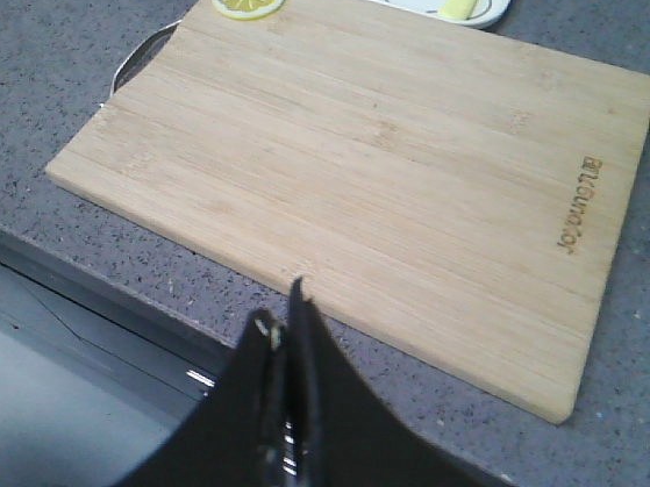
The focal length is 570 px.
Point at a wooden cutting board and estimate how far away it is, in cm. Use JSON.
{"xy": [434, 167], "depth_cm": 34.9}
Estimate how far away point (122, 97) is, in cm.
40.2
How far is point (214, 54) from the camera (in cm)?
42.0
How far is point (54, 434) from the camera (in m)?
1.12
